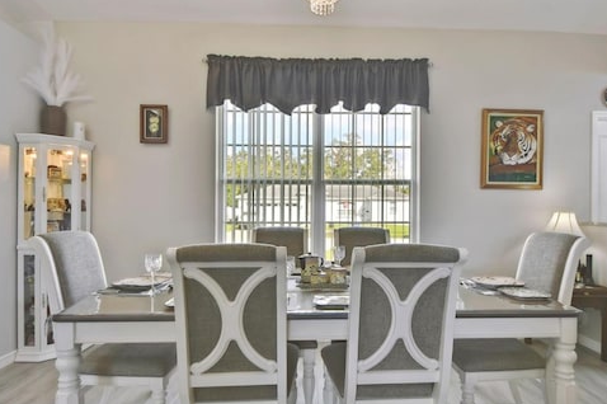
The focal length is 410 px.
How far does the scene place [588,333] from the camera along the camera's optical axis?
3338 mm

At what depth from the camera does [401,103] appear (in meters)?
3.52

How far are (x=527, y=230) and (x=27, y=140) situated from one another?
416 cm

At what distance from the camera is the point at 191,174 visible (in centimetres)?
360

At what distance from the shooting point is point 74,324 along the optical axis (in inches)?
65.2

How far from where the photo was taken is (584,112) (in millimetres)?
3616

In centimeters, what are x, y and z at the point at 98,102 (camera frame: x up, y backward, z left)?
(85, -359, 175)

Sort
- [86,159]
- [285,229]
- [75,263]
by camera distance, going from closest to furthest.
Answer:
[75,263] → [285,229] → [86,159]

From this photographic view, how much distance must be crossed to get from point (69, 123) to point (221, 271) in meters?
2.84

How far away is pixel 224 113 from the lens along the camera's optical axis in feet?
11.9

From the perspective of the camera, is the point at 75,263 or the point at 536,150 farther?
the point at 536,150

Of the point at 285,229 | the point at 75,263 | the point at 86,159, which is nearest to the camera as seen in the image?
the point at 75,263

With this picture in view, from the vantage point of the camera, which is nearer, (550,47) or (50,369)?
(50,369)

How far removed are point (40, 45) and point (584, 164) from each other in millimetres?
4827

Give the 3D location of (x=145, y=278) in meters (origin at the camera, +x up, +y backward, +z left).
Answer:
(-0.41, -2.21, 0.83)

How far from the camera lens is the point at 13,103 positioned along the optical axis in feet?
10.4

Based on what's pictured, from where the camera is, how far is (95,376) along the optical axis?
1.85 meters

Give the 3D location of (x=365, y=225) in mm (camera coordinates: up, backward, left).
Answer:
(-211, -3645, -555)

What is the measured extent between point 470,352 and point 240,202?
7.57 feet

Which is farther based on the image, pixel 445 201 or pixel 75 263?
pixel 445 201

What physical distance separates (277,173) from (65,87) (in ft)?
6.10

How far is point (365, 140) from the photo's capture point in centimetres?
364

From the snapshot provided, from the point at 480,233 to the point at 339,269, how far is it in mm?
1993
